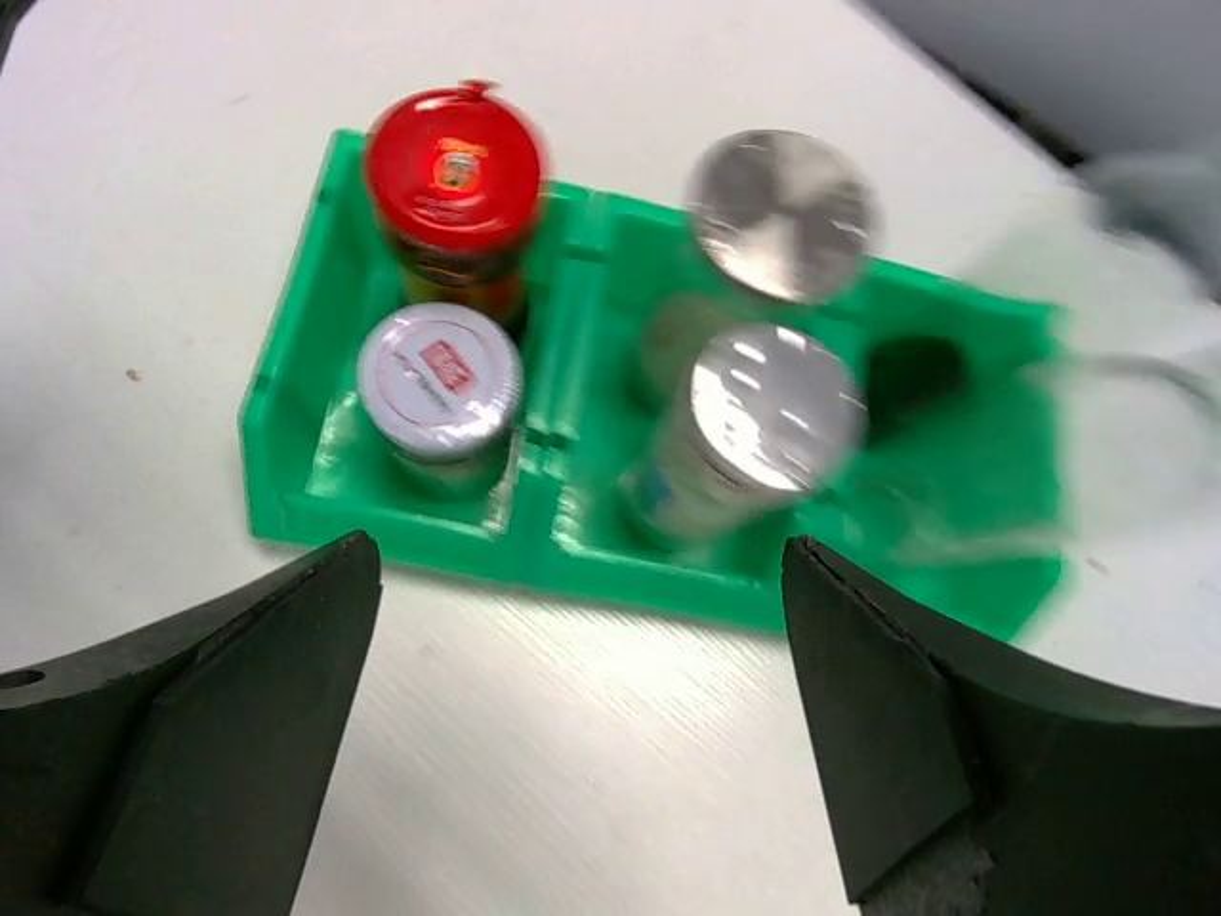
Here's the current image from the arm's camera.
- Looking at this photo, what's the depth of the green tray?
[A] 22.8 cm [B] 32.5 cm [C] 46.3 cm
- B
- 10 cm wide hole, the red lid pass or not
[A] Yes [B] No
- A
